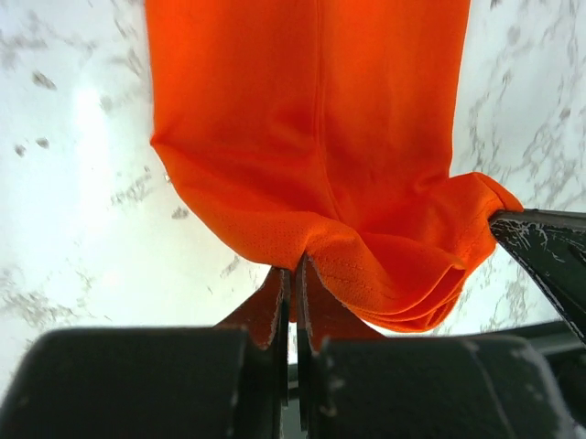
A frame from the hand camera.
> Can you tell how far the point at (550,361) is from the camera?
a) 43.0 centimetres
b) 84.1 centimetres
a
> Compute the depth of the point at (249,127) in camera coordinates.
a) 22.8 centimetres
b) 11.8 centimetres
a
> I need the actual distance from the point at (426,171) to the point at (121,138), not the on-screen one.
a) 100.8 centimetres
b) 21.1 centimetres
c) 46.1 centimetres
b
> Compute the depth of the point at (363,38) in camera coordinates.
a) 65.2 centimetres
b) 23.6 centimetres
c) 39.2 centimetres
b
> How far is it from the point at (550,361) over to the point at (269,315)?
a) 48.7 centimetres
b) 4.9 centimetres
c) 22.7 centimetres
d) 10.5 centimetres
a
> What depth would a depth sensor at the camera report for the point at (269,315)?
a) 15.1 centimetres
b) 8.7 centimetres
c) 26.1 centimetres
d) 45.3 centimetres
b
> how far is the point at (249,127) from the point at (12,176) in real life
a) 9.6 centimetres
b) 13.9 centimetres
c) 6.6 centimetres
b
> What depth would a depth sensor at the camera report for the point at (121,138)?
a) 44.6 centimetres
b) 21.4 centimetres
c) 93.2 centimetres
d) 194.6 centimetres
b
